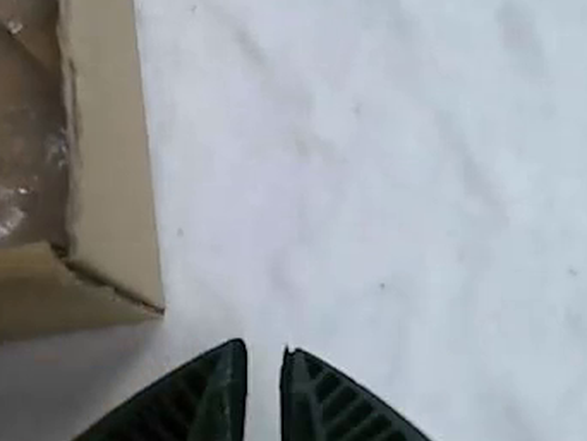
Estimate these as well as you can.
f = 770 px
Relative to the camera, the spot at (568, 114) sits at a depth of 18 cm.
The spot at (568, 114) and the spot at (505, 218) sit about 3 cm from each other.
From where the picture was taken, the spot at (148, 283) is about 16 cm away.
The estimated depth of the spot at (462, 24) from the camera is 19 cm.
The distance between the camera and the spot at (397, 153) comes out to 18 cm.
